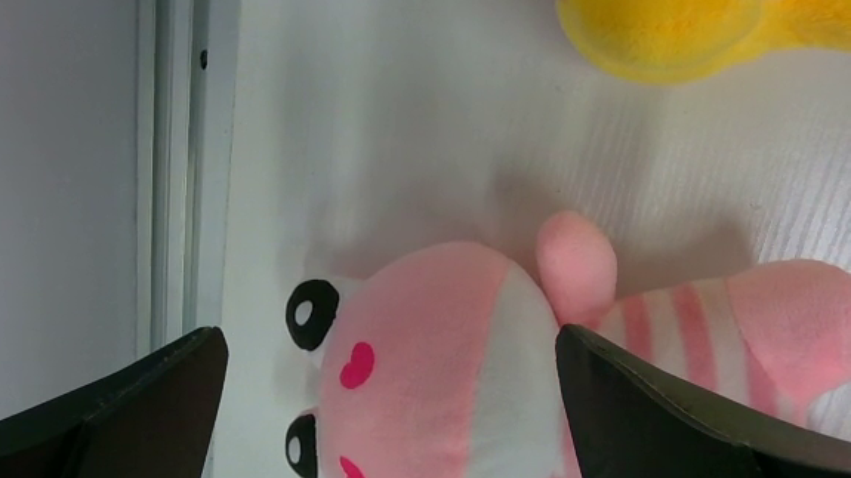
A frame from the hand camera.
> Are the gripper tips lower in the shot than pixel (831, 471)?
no
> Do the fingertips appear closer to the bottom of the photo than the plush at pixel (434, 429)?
no
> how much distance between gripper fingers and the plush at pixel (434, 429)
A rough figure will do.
5 centimetres
